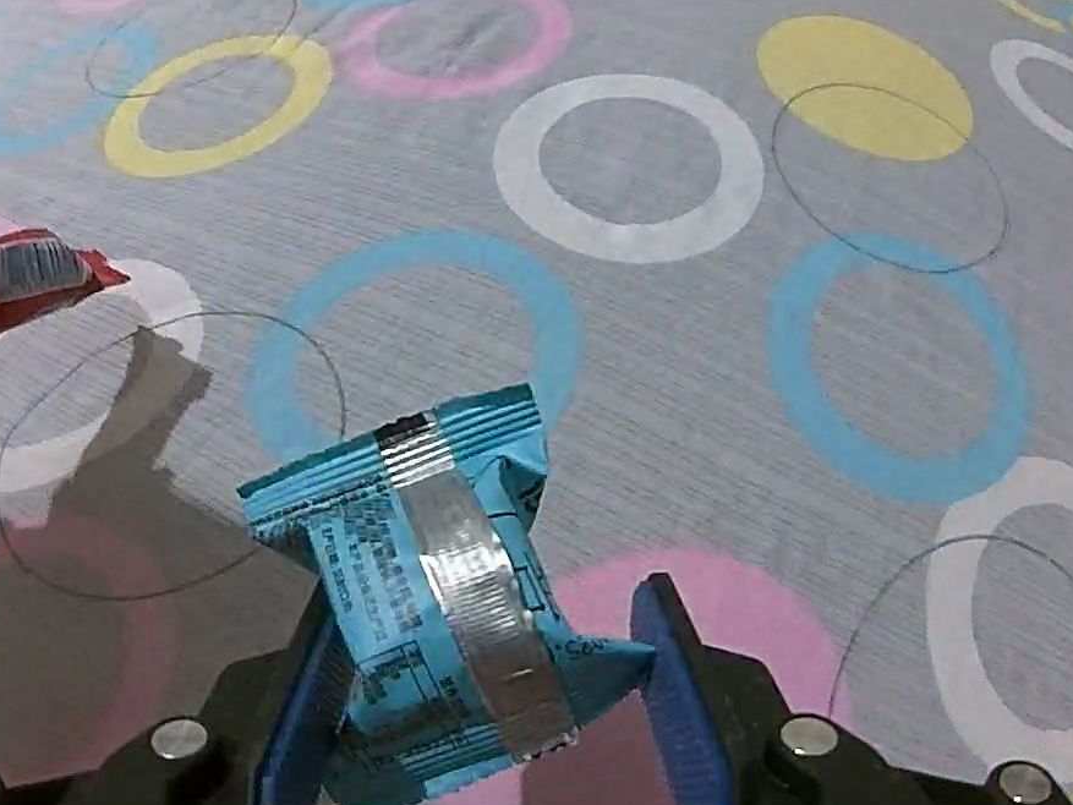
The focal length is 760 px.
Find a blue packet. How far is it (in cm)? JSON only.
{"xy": [412, 518], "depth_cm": 10.4}
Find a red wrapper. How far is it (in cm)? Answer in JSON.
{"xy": [11, 297], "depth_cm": 17.2}
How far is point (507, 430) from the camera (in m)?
0.12
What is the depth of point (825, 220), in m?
0.26
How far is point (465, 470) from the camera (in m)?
0.11
